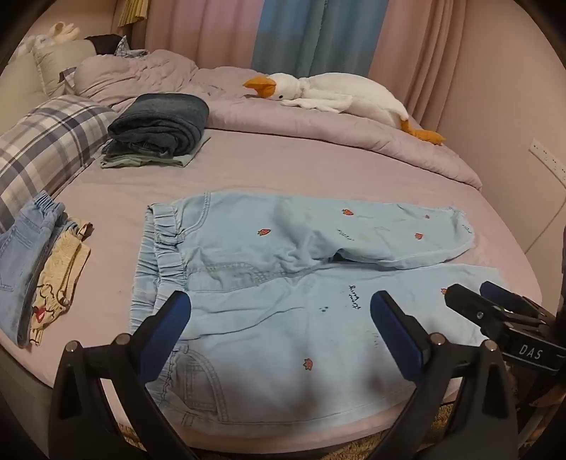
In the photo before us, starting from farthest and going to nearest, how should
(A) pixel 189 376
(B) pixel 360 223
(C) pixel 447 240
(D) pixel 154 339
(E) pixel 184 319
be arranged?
(C) pixel 447 240, (B) pixel 360 223, (A) pixel 189 376, (E) pixel 184 319, (D) pixel 154 339

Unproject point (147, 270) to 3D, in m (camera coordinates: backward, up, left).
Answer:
(-0.205, -0.042, 0.149)

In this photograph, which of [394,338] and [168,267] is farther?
[168,267]

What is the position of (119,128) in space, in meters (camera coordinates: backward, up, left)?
(-0.325, 0.220, 0.347)

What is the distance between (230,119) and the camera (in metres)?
0.559

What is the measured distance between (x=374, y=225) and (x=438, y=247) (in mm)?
147

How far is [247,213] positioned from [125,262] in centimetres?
19.2

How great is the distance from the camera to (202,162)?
0.442 meters

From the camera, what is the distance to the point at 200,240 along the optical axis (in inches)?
10.23

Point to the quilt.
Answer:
[318, 124]

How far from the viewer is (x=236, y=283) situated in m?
0.243

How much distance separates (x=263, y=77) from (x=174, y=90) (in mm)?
391

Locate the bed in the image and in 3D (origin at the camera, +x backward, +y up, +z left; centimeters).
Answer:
(283, 166), at (-48.2, 15.0, -0.1)

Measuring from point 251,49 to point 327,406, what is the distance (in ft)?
5.199

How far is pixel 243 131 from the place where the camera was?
0.591 metres

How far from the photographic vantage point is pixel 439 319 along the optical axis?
24.6cm

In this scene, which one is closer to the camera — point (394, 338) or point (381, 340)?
point (394, 338)

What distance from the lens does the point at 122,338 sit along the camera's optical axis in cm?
6.3

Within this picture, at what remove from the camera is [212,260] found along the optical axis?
240 mm
